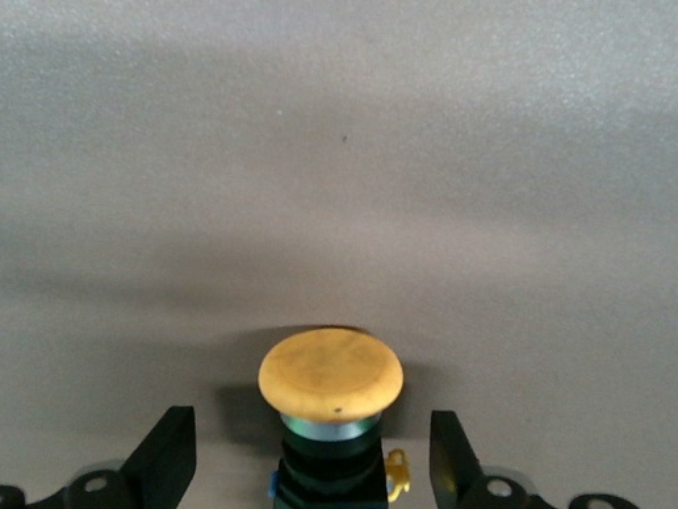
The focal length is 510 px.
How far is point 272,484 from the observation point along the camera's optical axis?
152 millimetres

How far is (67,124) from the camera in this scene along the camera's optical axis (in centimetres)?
13.5

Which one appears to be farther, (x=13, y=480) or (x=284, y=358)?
(x=13, y=480)

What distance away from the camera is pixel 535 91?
0.134 metres

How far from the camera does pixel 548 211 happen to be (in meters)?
0.144

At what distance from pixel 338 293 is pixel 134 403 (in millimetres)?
75

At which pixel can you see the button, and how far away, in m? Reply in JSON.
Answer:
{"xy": [330, 388], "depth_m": 0.130}

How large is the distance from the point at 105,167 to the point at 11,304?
53 millimetres

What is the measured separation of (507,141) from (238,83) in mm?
73

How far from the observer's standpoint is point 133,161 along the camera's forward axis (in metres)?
0.138

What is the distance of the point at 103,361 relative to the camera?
0.517 feet

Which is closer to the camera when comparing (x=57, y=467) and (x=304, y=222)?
(x=304, y=222)

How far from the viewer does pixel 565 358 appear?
15.9cm

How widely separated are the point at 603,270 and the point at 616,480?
3.16 inches

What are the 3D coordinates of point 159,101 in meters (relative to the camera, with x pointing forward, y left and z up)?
(0.134, 0.047, 0.040)

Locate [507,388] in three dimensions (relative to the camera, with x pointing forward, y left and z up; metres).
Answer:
(0.162, -0.054, -0.043)

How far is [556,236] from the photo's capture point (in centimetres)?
14.6

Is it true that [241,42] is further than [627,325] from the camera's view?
No
